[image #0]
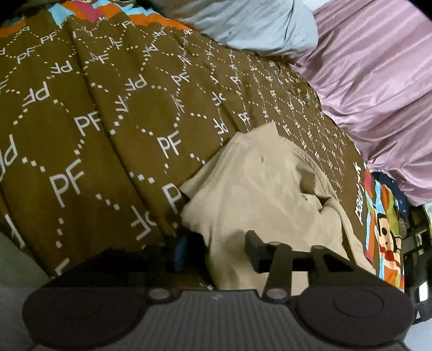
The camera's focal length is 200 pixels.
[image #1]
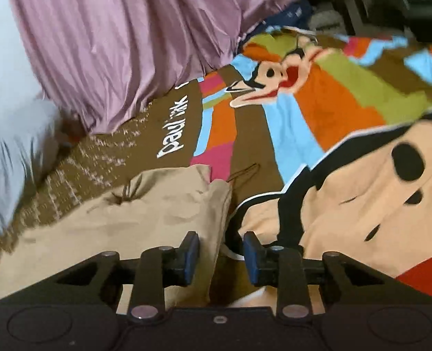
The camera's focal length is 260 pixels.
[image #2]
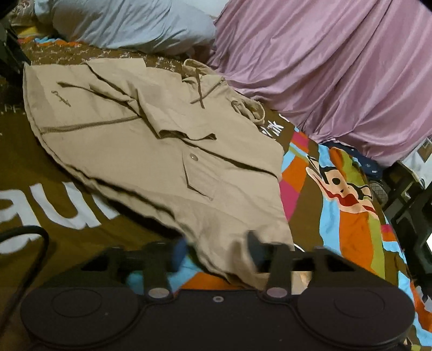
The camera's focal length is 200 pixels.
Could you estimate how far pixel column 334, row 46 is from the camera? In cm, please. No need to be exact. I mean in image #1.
around 52 centimeters
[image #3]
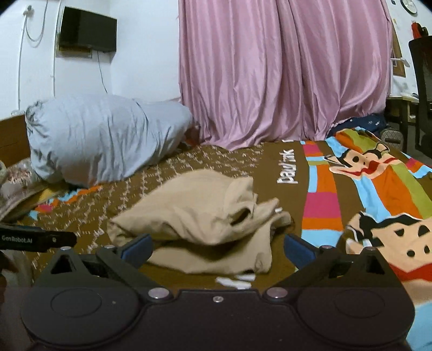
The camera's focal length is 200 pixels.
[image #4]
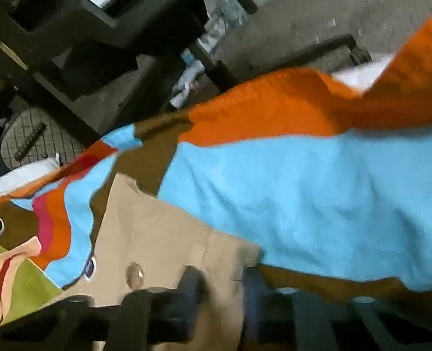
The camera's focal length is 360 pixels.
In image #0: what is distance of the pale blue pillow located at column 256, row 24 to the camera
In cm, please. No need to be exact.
around 48 centimeters
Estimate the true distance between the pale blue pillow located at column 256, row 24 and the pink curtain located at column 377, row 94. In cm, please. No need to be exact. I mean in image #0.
around 80 centimeters
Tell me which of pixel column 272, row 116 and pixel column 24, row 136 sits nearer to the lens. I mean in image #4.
pixel column 272, row 116
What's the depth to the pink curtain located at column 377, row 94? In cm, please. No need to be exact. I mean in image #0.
around 75 centimeters
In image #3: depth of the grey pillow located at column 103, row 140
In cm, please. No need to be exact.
around 80 centimeters
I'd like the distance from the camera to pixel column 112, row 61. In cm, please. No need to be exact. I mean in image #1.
around 101 centimeters
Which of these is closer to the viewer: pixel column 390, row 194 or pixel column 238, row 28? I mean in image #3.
pixel column 390, row 194
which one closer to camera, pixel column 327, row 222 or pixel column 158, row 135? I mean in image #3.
pixel column 327, row 222
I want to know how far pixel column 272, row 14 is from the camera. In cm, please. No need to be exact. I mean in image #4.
around 147 centimeters
